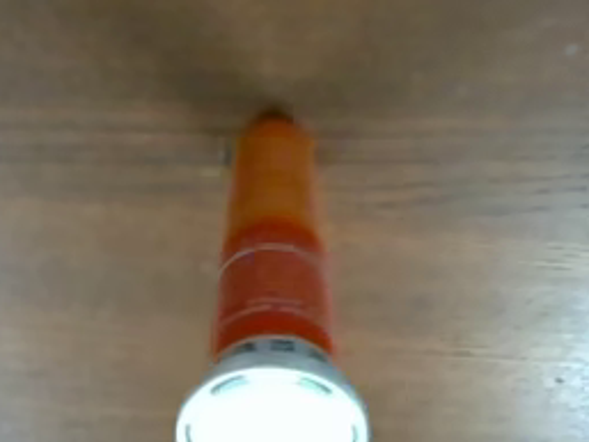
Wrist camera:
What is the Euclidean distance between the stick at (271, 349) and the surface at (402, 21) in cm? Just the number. 13.8
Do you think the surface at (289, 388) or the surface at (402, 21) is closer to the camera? surface at (289, 388)
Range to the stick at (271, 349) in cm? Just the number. 13.5
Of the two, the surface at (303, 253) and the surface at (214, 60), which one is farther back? surface at (214, 60)
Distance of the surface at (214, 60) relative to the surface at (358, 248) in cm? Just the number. 8.4
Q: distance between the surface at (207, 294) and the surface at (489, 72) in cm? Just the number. 12.7
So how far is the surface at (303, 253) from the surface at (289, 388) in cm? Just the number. 4.6
